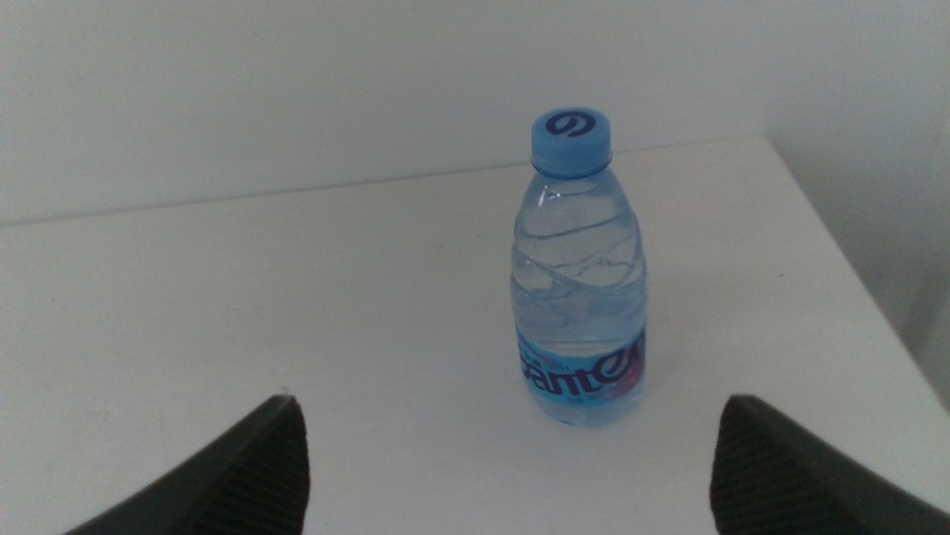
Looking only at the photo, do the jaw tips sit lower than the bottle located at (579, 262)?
yes
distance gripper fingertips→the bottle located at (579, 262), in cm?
17 centimetres
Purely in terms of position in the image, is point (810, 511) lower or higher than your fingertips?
lower
